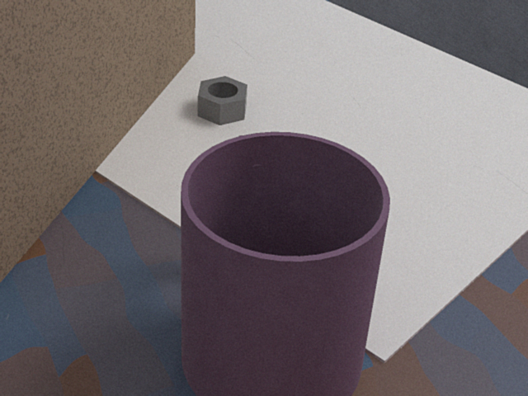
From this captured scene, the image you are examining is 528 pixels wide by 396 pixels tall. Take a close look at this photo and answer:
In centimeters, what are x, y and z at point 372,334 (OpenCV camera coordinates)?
(5.6, 7.1, 48.5)

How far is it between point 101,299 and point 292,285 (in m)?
0.156

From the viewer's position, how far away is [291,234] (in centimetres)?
47.5

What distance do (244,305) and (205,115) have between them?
0.869 ft

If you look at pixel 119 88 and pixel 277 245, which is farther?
pixel 119 88

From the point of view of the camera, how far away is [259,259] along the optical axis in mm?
370

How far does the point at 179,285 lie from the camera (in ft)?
1.669

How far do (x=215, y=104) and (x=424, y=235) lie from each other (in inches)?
6.60

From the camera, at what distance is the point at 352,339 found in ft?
1.371

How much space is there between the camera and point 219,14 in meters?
0.754

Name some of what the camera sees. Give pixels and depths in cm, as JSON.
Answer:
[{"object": "nut", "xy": [222, 100], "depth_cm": 62.2}]

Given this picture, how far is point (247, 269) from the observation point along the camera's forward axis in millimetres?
376

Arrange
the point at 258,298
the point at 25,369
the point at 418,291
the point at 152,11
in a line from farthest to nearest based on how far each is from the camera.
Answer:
the point at 152,11, the point at 418,291, the point at 25,369, the point at 258,298

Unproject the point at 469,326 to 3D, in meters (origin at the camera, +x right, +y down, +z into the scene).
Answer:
(0.109, 0.068, 0.496)

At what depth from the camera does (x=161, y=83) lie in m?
0.653

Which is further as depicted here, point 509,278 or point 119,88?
point 119,88

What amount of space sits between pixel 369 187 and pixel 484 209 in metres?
0.172

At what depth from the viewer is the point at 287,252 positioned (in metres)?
0.483
